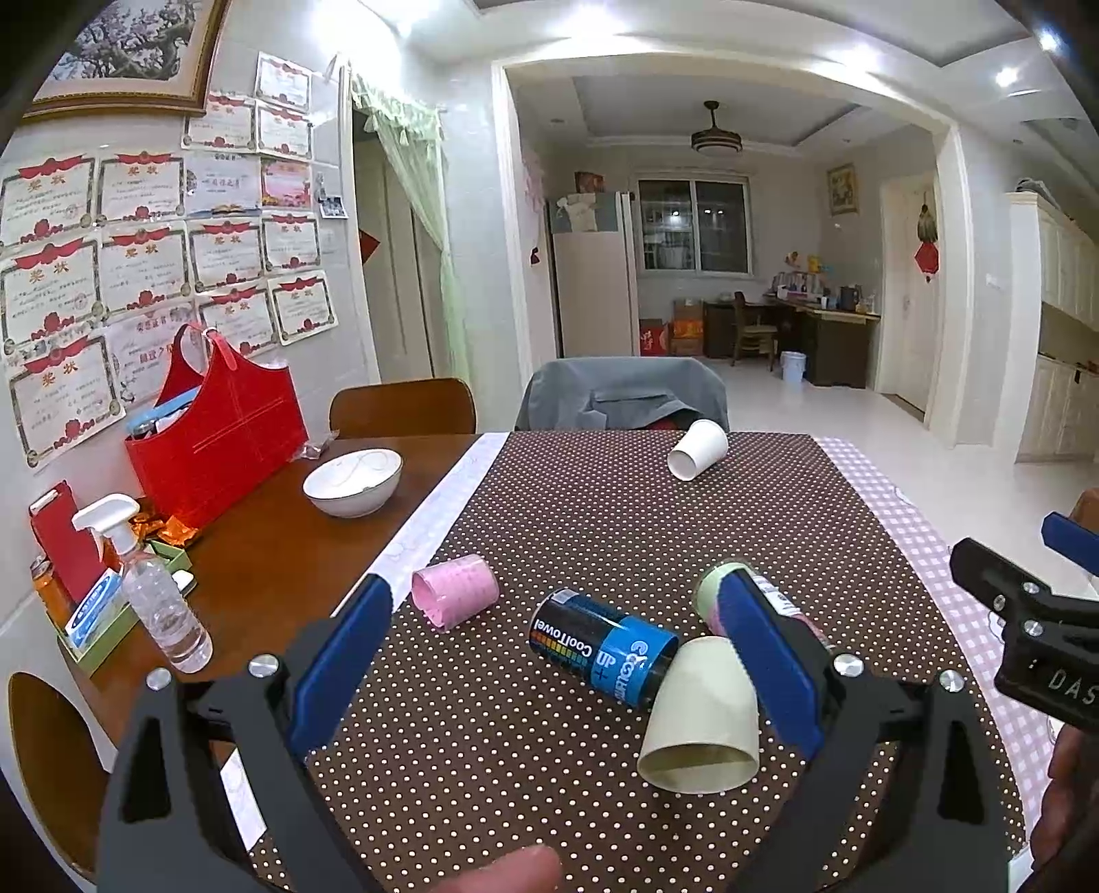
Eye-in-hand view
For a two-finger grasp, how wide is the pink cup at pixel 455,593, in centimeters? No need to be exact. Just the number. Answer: 6
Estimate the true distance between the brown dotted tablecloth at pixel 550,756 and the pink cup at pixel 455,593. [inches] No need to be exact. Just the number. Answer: 7
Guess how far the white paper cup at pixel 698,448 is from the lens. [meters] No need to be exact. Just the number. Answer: 0.61
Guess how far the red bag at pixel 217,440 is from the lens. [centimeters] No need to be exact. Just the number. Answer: 64
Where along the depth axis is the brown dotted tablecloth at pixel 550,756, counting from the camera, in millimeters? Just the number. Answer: 260
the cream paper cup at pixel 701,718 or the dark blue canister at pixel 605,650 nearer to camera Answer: cream paper cup
